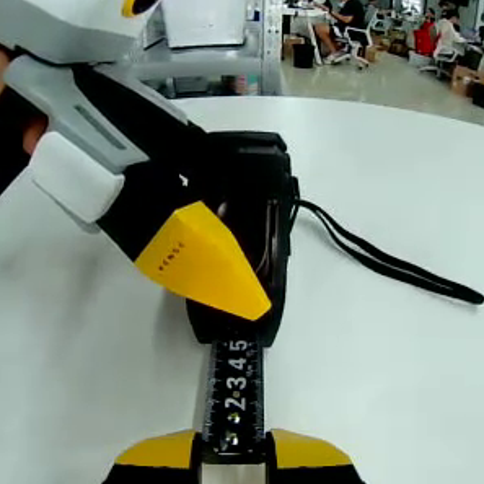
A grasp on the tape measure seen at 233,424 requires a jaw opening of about 2.1 cm.
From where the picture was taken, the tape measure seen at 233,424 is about 11.7 cm away.
